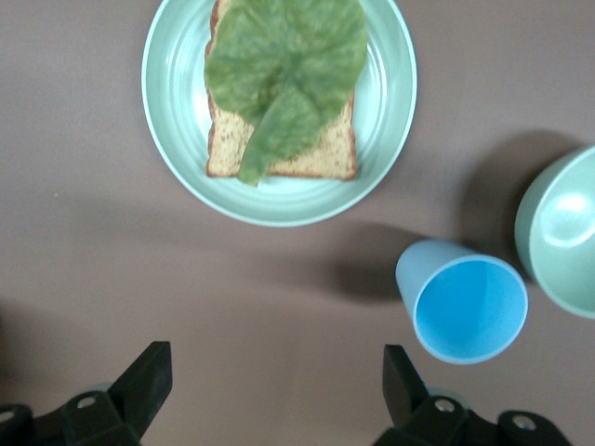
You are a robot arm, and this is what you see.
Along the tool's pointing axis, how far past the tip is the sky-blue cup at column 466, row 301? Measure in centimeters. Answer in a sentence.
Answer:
The fingertips would come level with the sky-blue cup at column 466, row 301 after a forward move of 12.9 cm.
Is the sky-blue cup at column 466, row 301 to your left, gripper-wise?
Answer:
no
